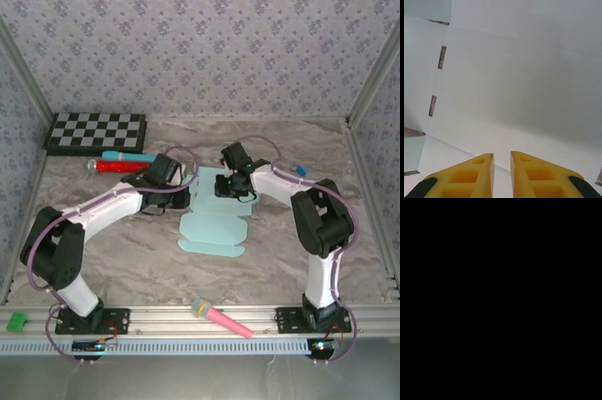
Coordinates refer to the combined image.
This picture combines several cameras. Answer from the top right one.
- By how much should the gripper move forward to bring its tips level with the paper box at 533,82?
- 4.5 centimeters
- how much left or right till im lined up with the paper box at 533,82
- right: 2.3 centimeters
